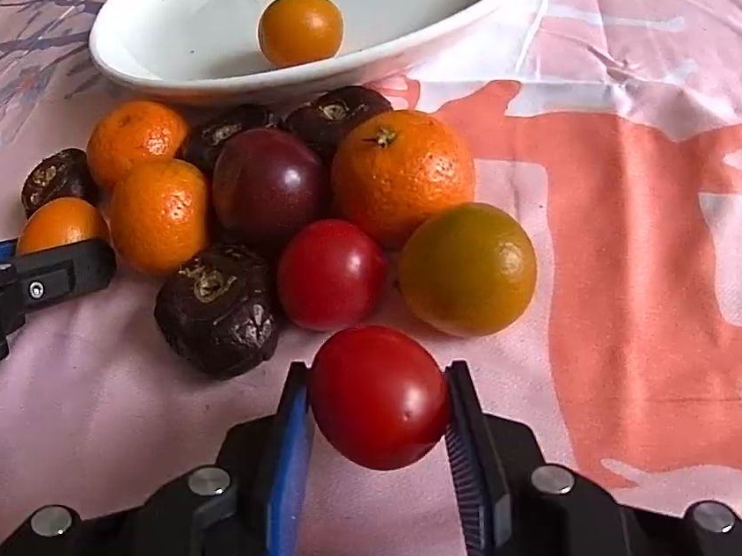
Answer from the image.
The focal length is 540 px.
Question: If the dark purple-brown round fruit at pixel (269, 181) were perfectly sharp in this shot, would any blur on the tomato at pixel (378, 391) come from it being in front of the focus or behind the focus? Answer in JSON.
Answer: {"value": "in front of the focus"}

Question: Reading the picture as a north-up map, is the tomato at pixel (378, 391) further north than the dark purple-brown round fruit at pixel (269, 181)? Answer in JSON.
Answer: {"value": "no"}

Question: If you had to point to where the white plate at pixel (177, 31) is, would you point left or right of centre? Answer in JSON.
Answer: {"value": "left"}

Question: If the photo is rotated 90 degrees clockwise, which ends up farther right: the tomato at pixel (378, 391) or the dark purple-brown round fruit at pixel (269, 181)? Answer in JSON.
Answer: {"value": "the dark purple-brown round fruit"}

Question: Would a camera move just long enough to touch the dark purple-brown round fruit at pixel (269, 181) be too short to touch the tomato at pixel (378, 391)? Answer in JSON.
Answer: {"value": "no"}

